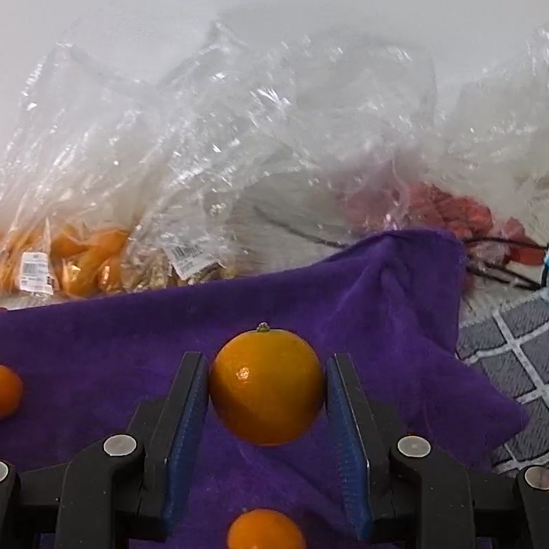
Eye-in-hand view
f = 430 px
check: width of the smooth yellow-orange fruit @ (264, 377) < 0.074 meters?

yes

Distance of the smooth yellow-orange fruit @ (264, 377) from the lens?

10.6 centimeters

